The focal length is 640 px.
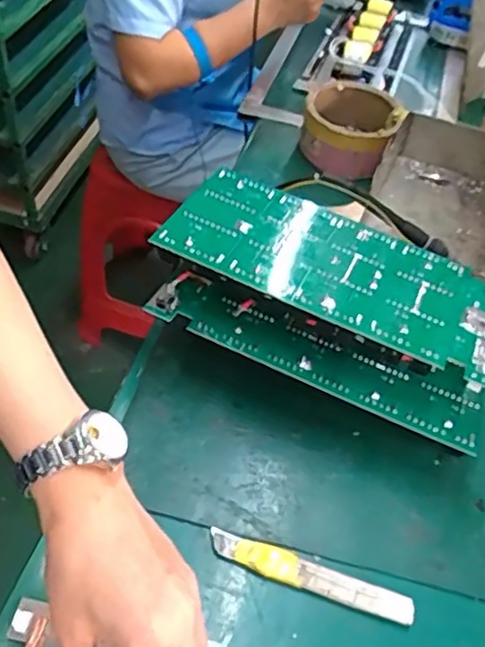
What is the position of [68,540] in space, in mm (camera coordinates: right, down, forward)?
(-86, 107, 317)

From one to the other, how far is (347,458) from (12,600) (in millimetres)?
276

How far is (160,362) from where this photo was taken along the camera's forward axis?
22.88 inches

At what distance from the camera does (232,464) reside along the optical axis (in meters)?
0.52

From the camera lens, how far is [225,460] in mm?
522

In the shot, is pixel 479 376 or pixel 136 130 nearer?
pixel 479 376

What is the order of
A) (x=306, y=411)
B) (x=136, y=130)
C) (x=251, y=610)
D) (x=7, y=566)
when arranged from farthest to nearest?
1. (x=7, y=566)
2. (x=136, y=130)
3. (x=306, y=411)
4. (x=251, y=610)

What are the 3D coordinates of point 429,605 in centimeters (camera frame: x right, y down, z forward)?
(13.6, 20.5, 45.8)

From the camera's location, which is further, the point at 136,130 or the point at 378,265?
the point at 136,130

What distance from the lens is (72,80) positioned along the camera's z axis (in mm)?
1605

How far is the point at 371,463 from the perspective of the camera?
536mm

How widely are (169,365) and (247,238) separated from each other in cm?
13.6

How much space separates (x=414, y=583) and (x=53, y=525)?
0.927ft

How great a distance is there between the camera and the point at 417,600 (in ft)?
1.51

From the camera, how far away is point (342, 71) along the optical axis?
964mm

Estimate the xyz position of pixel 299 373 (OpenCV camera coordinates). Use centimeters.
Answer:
(4.6, 4.1, 51.9)

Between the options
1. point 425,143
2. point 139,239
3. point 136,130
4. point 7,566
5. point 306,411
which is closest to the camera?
point 306,411

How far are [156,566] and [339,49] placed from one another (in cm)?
84.9

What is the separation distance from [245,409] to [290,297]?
118 mm

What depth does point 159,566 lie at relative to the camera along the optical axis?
33.0 centimetres

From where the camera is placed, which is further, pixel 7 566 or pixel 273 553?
pixel 7 566

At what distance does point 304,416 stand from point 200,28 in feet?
2.38

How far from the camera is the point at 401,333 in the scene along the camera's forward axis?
0.49 m
